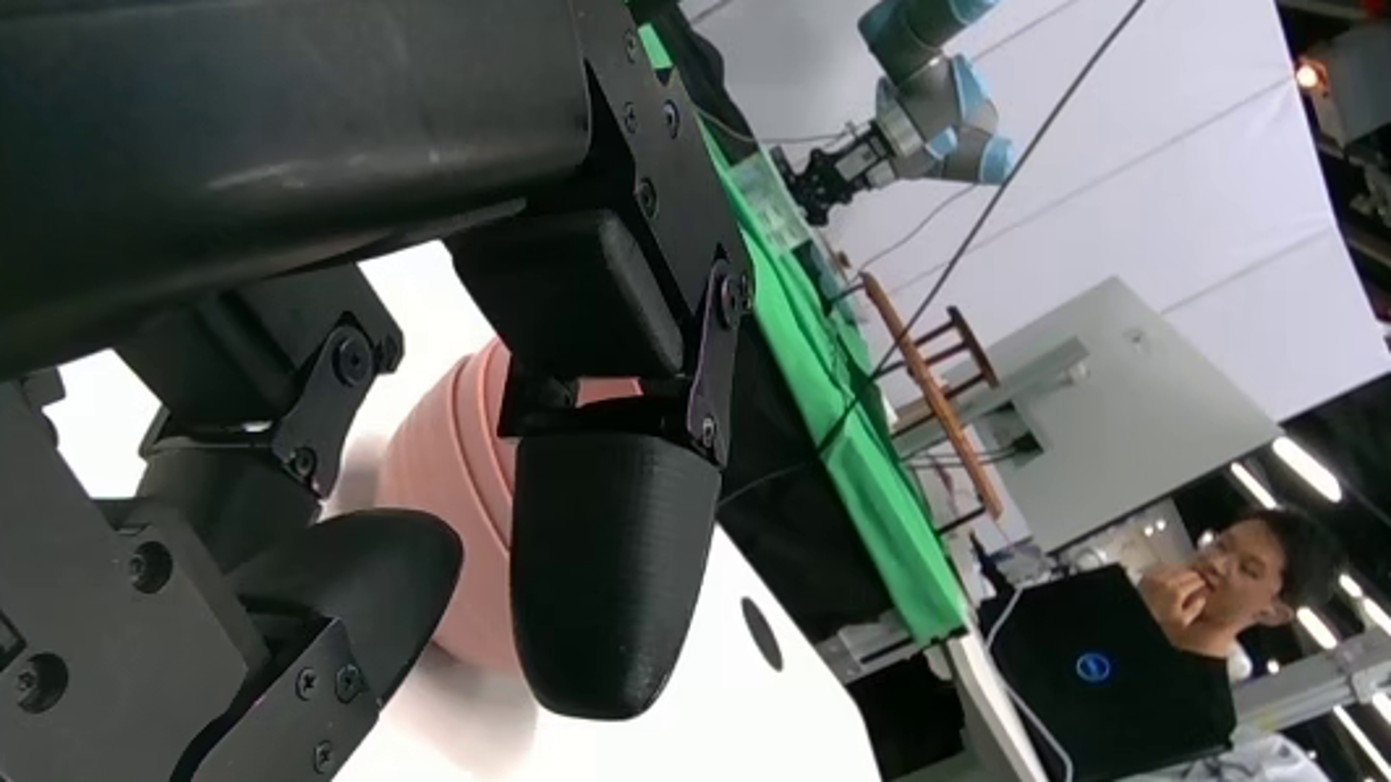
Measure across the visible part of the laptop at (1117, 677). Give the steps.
True size ≈ 36.1 cm
Edges: (1056, 581), (1172, 761)
Size in the image = √((1172 − 1056)² + (761 − 581)²) = 214 px
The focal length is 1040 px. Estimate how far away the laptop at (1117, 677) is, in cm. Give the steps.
Depth = focal length × true size ÷ size in the image = 1040 × 36.1 ÷ 214 = 175.4 cm
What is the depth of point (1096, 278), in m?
2.53
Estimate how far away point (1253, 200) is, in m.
2.44
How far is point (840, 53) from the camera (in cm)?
202.0
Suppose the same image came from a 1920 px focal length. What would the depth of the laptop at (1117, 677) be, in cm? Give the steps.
Depth = focal length × true size ÷ size in the image = 1920 × 36.1 ÷ 214 = 323.9 cm
